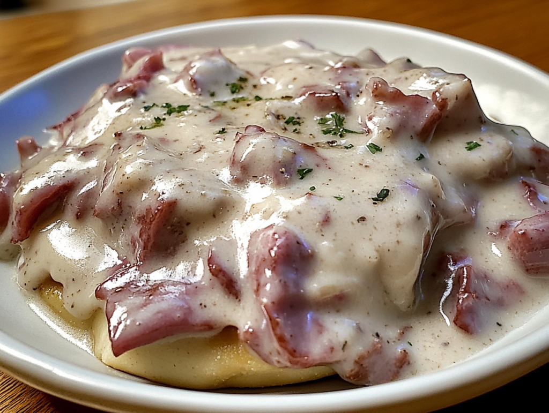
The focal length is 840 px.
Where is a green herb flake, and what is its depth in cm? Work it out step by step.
Position in the image: (334, 125)
Edge pixels: (319, 119), (361, 133)
Span in pixels = √((361 − 319)² + (133 − 119)²) = 44 px
True span ≈ 1.6 cm
Distance = focal length × true span ÷ span in pixels = 840 × 1.6 ÷ 44 = 30.5 cm
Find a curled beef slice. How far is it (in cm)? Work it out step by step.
Position in the image: (284, 302)
Edge pixels: (269, 226), (298, 367)
Span in pixels = √((298 − 269)² + (367 − 226)²) = 144 px
True span ≈ 4.2 cm
Distance = focal length × true span ÷ span in pixels = 840 × 4.2 ÷ 144 = 24.5 cm
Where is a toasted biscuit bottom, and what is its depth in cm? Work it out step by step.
Position in the image: (186, 357)
Edge pixels: (43, 299), (331, 374)
Span in pixels = √((331 − 43)² + (374 − 299)²) = 298 px
True span ≈ 9.1 cm
Distance = focal length × true span ÷ span in pixels = 840 × 9.1 ÷ 298 = 25.7 cm
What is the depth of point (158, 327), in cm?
24.9
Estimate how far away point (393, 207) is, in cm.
26.4
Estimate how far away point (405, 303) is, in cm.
26.3
